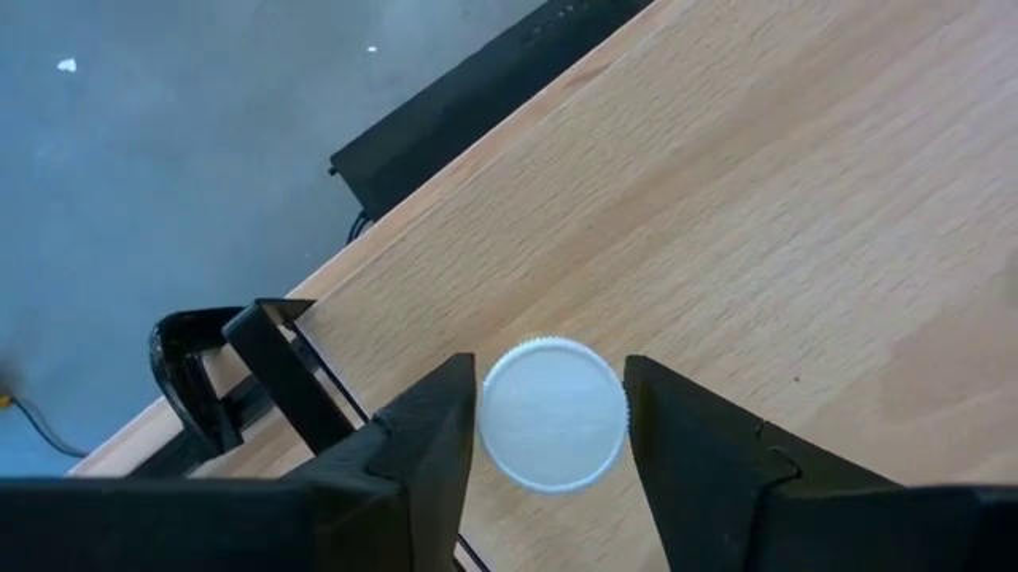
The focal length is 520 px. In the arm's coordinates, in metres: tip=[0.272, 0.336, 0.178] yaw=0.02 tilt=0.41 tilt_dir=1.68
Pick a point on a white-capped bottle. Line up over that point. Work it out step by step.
White-capped bottle: pixel (554, 412)
Spot straight below the gripper: (560, 380)
Gap right in the image ~ -0.001 m
Gap up in the image ~ -0.004 m
Image right, in the arm's axes = (cos(yaw), sin(yaw)) = (cos(0.02), sin(0.02)) = (1.000, 0.020)
Image up, in the arm's axes = (-sin(yaw), cos(yaw)) = (-0.020, 1.000)
Move = gap right * image right + gap up * image up = -0.001 * (1.000, 0.020) + (-0.004) * (-0.020, 1.000) = (-0.001, -0.004) m
Goal = tip + move = (0.272, 0.336) + (-0.001, -0.004) = (0.271, 0.332) m
Length of the move = sqrt((-0.001)**2 + (-0.004)**2) = 0.004 m
Lined up before moving (within 0.02 m)? 0.004 < 0.02, so yes
